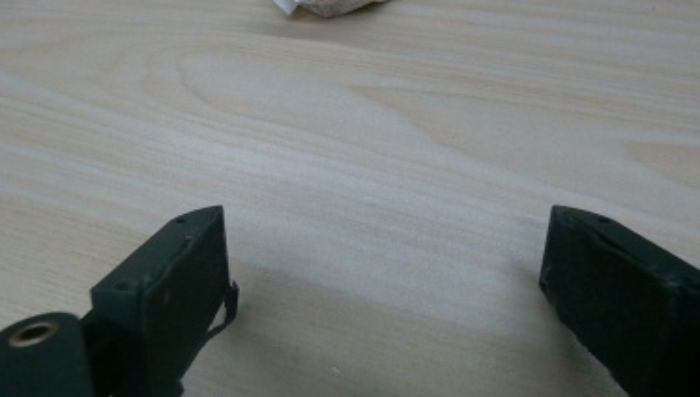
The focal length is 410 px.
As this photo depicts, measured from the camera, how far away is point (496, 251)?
0.357 ft

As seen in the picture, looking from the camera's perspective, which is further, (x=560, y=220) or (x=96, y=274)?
(x=96, y=274)

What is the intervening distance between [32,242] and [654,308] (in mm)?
153

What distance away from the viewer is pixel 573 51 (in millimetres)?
144

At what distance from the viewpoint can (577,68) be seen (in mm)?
140

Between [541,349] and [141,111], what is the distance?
0.476ft

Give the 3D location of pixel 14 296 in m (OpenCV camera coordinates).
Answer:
(-0.093, 0.027, 0.112)

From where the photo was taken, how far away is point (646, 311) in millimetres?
63

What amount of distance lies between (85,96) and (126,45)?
2.8cm

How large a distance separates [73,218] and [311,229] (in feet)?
0.243

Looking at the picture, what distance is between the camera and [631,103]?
0.428 ft

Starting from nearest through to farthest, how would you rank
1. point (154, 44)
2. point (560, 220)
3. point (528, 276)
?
point (560, 220), point (528, 276), point (154, 44)

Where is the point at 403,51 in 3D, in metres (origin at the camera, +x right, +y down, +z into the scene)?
(0.020, -0.054, 0.150)

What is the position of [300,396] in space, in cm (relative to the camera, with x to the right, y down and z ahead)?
(-1.2, 4.6, 9.4)

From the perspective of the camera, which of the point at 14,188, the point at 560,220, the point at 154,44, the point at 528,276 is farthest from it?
the point at 154,44

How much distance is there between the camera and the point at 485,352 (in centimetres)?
9.6

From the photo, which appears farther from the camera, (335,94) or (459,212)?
(335,94)

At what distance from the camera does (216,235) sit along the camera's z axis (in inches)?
3.25

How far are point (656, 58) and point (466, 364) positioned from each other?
0.124m

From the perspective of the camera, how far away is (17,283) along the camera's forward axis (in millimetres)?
114

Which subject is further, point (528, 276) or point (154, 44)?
point (154, 44)

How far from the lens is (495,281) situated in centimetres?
10.5

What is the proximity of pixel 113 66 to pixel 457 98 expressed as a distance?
13.1cm
